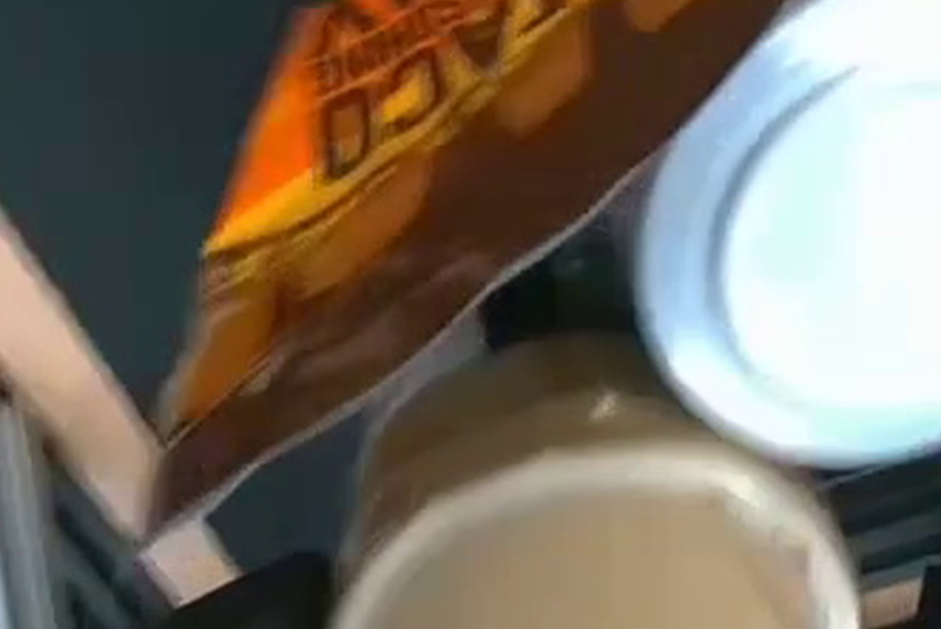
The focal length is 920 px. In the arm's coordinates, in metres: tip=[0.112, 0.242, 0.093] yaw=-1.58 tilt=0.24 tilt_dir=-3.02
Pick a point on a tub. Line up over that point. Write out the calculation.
Tub: pixel (587, 627)
Where the gripper would land: (635, 592)
Offset right in the picture ≈ -0.006 m
Offset up in the picture ≈ -0.002 m
Picture right, in the arm's axes = (cos(yaw), sin(yaw)) = (cos(-1.58), sin(-1.58)) = (-0.009, -1.000)
Picture up, in the arm's axes = (-sin(yaw), cos(yaw)) = (1.000, -0.009)
Move = offset right × picture right + offset up × picture up = -0.006 × (-0.009, -1.000) + (-0.002) × (1.000, -0.009) = (-0.002, 0.006) m
Goal = tip + move = (0.112, 0.242) + (-0.002, 0.006) = (0.110, 0.248) m
Distance to move = √((-0.002)² + 0.006²) = 0.006 m
Already lined up (within 0.02 m)? 0.006 < 0.02, so yes
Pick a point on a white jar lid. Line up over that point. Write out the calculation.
White jar lid: pixel (902, 189)
Where the gripper would land: (635, 592)
Offset right in the picture ≈ 0.022 m
Offset up in the picture ≈ 0.048 m
Picture right, in the arm's axes = (cos(yaw), sin(yaw)) = (cos(-1.58), sin(-1.58)) = (-0.009, -1.000)
Picture up, in the arm's axes = (-sin(yaw), cos(yaw)) = (1.000, -0.009)
Move = offset right × picture right + offset up × picture up = 0.022 × (-0.009, -1.000) + 0.048 × (1.000, -0.009) = (0.048, -0.022) m
Goal = tip + move = (0.112, 0.242) + (0.048, -0.022) = (0.160, 0.220) m
Distance to move = √(0.048² + (-0.022)²) = 0.053 m
Already lined up (within 0.02 m)? 0.053 ≥ 0.02, so no
